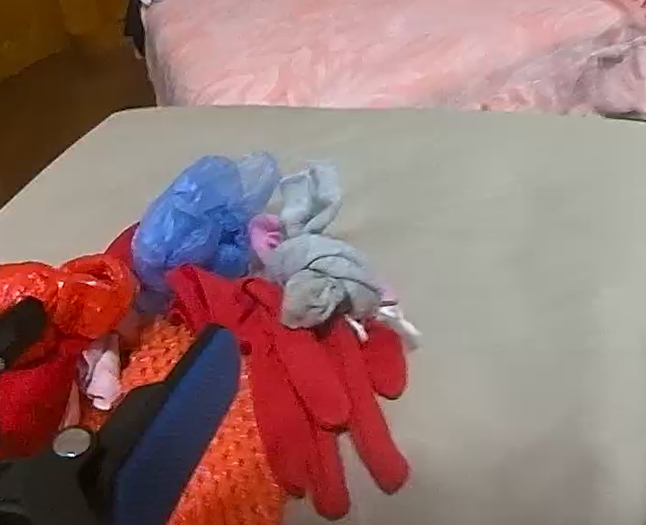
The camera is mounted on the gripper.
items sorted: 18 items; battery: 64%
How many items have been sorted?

18 items have been sorted.

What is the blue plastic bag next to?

The blue plastic bag is next to a knotted grey cloth.

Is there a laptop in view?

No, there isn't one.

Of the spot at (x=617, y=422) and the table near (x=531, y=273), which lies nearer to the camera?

spot at (x=617, y=422)

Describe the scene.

A pile of colourful soft items, including a red glove, a blue plastic bag, a grey cloth and orange netted material, sits on a pale flat surface. Part of a black and blue gripper reaches in from the lower left. A pink covered surface is visible in the background.

